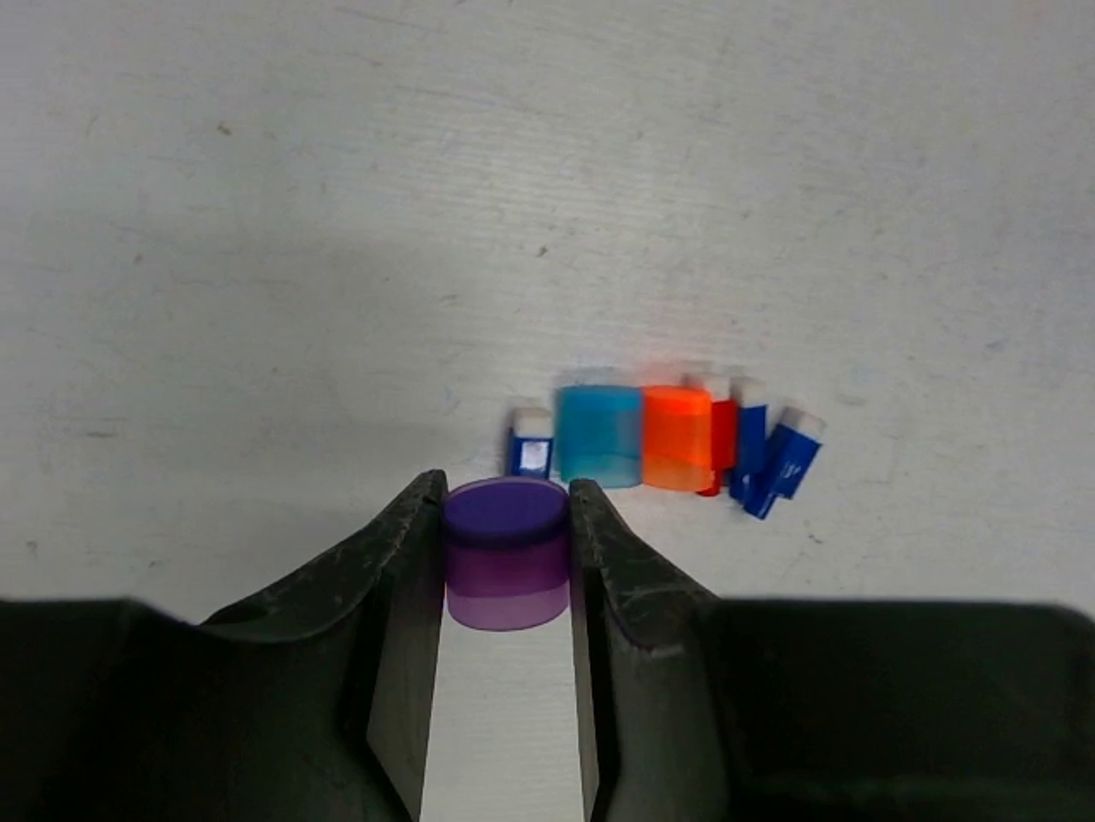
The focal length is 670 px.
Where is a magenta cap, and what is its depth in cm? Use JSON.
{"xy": [507, 523], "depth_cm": 12.2}
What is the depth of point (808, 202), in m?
0.219
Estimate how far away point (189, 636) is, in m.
0.038
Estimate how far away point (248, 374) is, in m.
0.199
